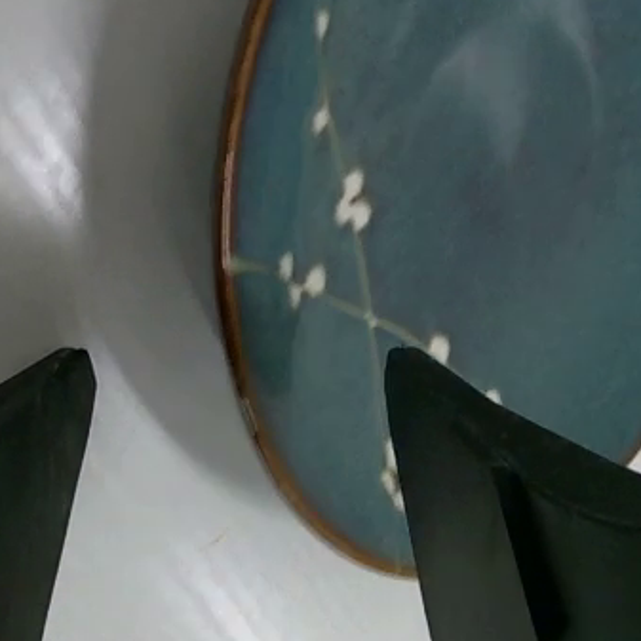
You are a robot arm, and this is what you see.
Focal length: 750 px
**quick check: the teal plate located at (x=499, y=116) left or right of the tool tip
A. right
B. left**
A

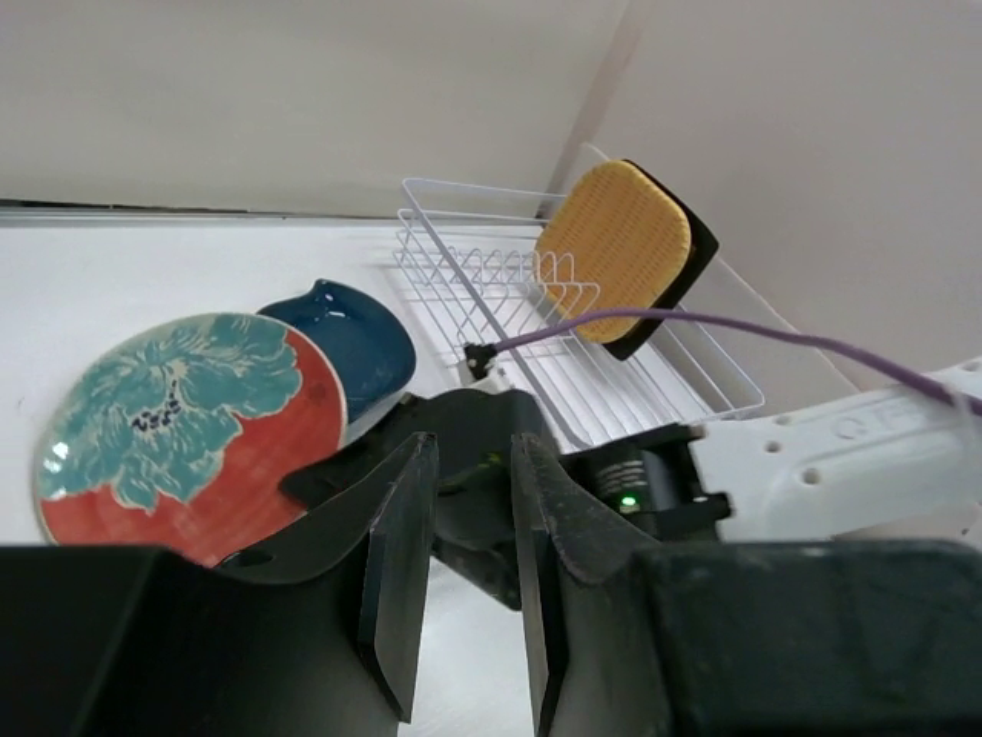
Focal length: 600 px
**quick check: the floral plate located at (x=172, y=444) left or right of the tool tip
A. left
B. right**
A

